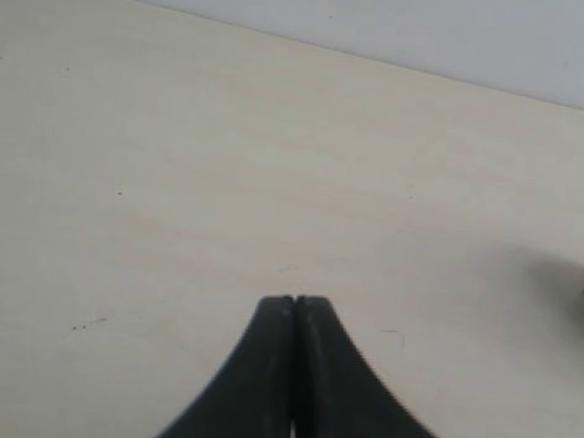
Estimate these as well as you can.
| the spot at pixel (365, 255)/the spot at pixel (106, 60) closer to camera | the spot at pixel (365, 255) |
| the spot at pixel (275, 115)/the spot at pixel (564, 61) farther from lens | the spot at pixel (564, 61) |
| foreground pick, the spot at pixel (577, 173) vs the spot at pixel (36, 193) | the spot at pixel (36, 193) |
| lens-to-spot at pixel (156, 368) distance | 0.32 m |
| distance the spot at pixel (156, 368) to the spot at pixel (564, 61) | 0.53 m |
